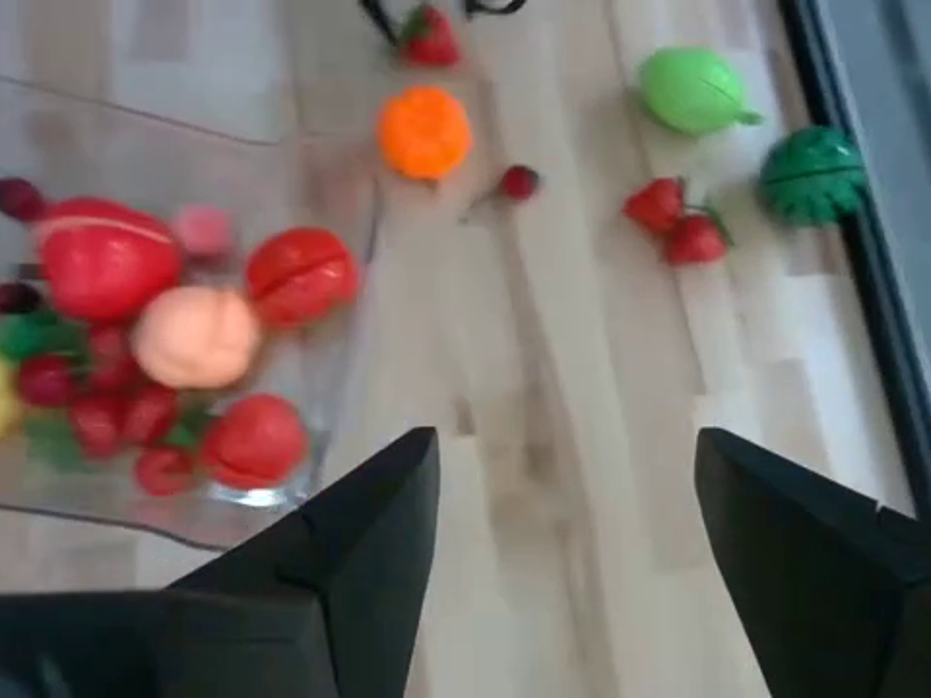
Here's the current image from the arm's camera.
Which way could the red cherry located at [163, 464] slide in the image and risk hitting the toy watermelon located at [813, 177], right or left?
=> Right.
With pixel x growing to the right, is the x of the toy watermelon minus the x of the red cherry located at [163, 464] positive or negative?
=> Positive.
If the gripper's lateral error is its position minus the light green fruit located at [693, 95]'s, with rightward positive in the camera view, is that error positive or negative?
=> Negative.
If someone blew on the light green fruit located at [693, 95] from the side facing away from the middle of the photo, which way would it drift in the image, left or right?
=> Left.
